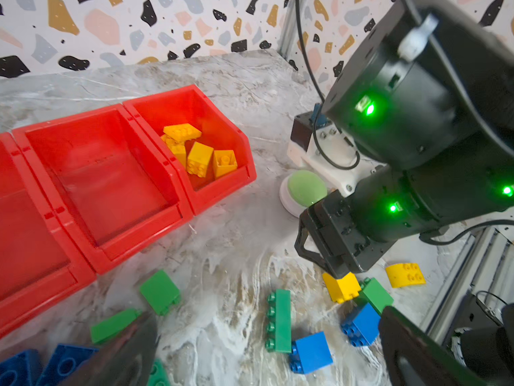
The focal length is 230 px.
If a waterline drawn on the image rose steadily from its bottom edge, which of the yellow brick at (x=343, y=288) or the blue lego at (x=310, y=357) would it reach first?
the blue lego
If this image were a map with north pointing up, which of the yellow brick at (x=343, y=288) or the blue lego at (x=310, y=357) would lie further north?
the yellow brick
